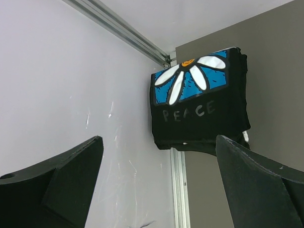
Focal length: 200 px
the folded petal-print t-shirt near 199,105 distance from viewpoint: 439 millimeters
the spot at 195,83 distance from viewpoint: 444 millimeters
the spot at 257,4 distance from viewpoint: 430 millimeters
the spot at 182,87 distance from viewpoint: 465 millimeters
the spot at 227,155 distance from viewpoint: 121 millimeters
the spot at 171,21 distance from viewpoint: 482 millimeters
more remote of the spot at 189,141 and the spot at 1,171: The spot at 189,141
